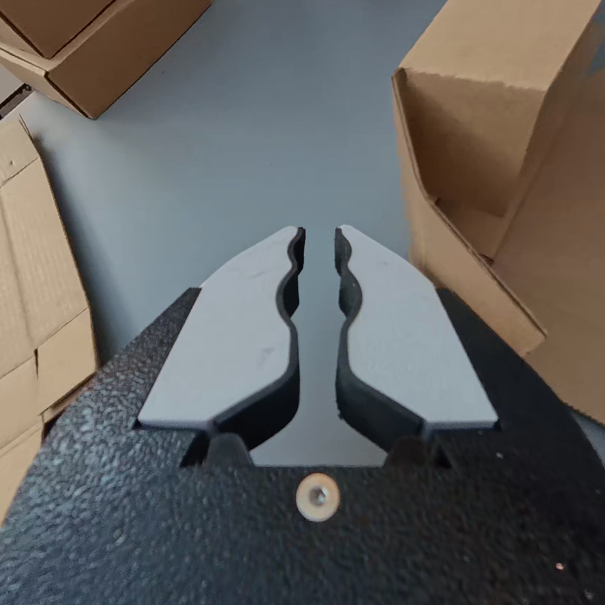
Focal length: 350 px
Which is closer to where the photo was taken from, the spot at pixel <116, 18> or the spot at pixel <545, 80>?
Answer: Looks like the spot at pixel <545, 80>.
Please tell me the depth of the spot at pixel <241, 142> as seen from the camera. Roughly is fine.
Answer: Close to 23 cm.
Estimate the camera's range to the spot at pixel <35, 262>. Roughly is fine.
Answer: Maybe 23 cm.
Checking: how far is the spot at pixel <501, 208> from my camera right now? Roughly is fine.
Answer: Close to 13 cm.
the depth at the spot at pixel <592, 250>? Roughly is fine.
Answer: That's 16 cm.
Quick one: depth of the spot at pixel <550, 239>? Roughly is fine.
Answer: 16 cm or so.
